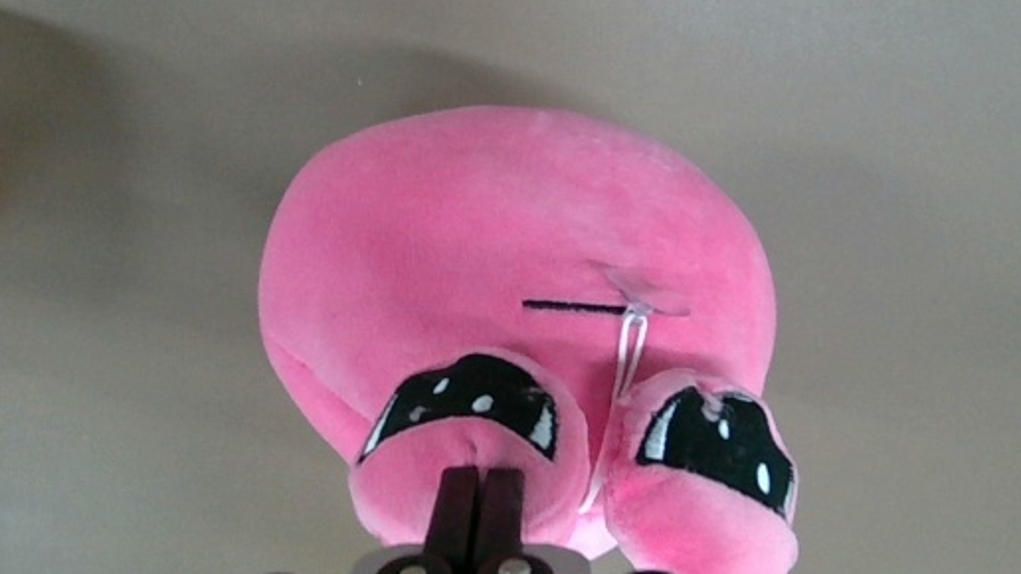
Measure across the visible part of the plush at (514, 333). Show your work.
Physical size ≈ 14.6 cm
Edge pixels: (259, 289), (764, 376)
Apparent size = √((764 - 259)² + (376 - 289)²) = 512 px
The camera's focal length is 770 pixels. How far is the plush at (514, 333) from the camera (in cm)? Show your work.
Depth = focal length × physical size / apparent size = 770 × 14.6 / 512 = 22.0 cm
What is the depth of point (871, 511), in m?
0.554
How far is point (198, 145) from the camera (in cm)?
48.4
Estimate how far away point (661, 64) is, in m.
0.450
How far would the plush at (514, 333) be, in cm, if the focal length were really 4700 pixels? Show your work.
Depth = focal length × physical size / apparent size = 4700 × 14.6 / 512 = 134.0 cm
